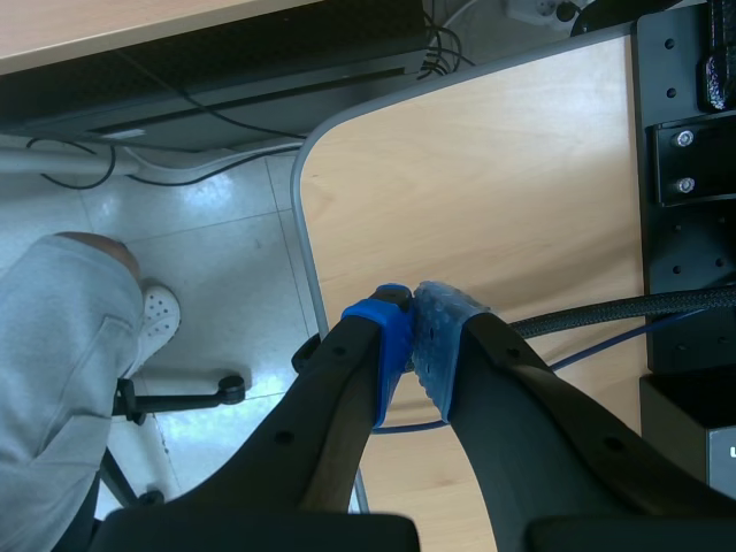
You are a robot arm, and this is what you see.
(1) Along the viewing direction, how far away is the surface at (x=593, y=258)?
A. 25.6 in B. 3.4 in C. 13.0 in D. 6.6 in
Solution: C. 13.0 in
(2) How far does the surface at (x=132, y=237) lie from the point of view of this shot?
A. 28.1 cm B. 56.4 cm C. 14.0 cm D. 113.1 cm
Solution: D. 113.1 cm
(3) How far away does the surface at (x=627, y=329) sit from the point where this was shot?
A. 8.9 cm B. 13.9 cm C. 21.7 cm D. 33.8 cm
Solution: D. 33.8 cm
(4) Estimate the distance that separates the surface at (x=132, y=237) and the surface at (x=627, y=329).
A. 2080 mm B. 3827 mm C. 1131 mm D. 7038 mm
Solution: C. 1131 mm
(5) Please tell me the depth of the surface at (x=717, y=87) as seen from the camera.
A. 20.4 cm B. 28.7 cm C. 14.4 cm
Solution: B. 28.7 cm
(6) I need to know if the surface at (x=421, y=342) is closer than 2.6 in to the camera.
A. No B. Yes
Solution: A. No
